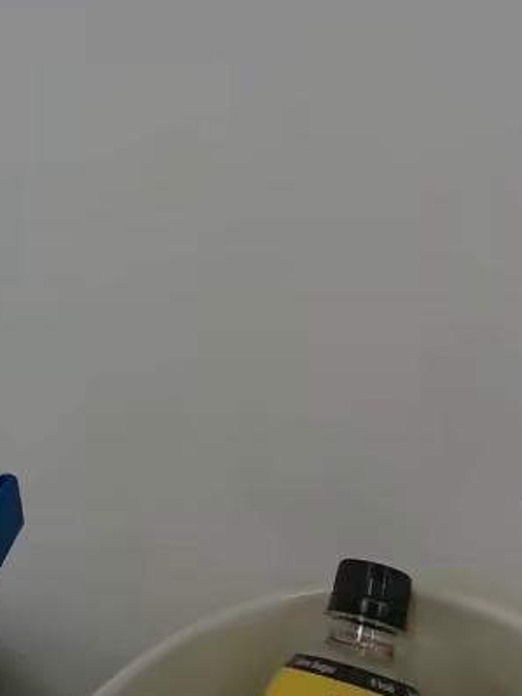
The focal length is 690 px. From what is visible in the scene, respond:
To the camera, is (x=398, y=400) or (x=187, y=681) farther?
(x=187, y=681)

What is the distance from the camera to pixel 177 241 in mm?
255

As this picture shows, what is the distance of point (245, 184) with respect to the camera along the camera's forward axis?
0.794 feet

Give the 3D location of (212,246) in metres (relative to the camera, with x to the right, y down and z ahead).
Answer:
(-0.018, -0.038, 0.252)

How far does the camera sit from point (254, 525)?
0.295 metres

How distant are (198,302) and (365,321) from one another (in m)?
0.064

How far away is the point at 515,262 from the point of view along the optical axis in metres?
0.230

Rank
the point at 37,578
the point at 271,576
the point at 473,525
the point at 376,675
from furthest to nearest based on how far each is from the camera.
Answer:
1. the point at 37,578
2. the point at 271,576
3. the point at 473,525
4. the point at 376,675

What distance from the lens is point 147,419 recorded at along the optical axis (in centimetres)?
28.6

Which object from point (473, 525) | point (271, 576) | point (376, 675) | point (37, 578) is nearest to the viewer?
point (376, 675)

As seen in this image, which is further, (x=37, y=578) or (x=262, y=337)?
(x=37, y=578)

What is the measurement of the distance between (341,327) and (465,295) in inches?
1.80

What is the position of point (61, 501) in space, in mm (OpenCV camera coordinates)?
(-88, 68, 312)

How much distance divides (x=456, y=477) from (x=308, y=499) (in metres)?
0.060

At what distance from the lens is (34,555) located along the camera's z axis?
32.8 cm

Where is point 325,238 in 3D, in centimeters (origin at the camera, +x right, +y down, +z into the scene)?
(2.3, -3.9, 24.2)

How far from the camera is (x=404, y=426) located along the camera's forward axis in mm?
262

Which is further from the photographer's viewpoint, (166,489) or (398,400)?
(166,489)

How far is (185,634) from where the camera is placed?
290mm

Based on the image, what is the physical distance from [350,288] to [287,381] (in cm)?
4.5

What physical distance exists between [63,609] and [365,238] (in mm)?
230

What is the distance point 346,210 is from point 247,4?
78mm

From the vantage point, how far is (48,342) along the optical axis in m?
0.283
